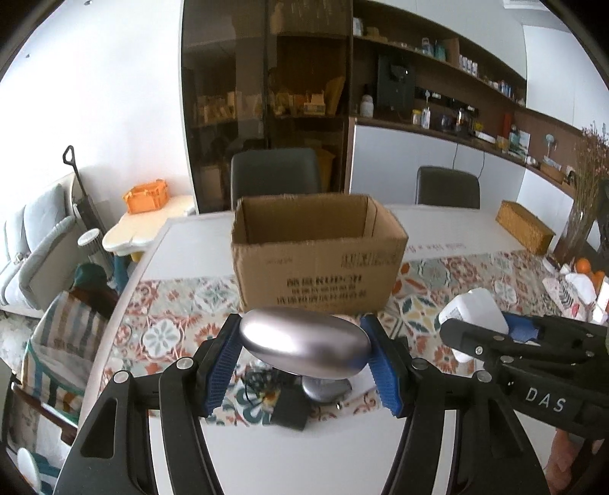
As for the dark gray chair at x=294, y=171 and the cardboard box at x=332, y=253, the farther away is the dark gray chair.
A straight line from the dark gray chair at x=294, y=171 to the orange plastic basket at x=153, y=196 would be 97 centimeters long.
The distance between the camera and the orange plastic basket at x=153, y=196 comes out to 124 centimeters.
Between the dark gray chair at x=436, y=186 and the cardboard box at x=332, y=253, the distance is 71 centimeters.
